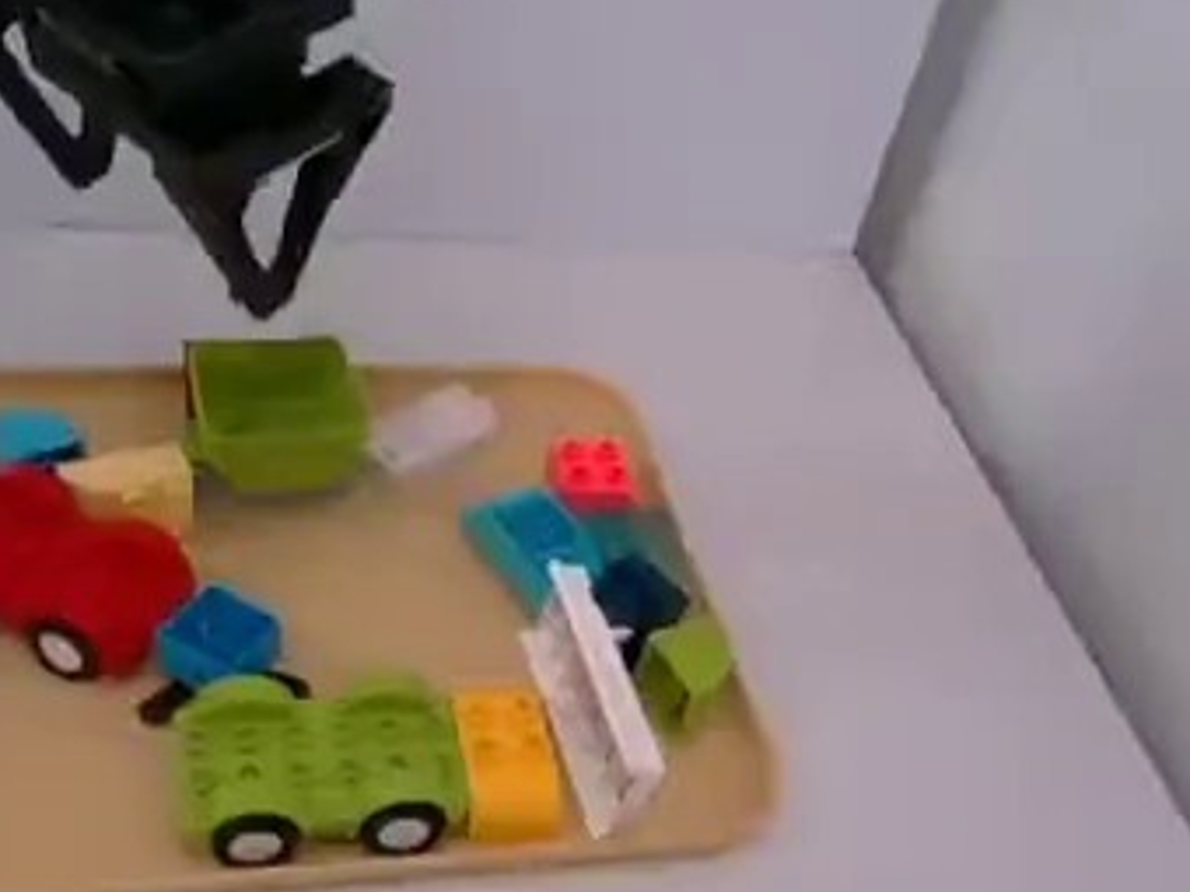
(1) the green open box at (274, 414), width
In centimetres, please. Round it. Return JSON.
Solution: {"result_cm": 7}
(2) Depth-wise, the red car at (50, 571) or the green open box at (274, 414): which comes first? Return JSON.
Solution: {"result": "red car"}
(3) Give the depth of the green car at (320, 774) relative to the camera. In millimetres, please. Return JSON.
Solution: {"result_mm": 452}
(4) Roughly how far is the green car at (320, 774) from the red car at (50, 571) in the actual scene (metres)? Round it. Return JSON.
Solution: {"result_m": 0.12}
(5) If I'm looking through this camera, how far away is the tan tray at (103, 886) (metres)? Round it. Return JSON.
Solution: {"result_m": 0.43}
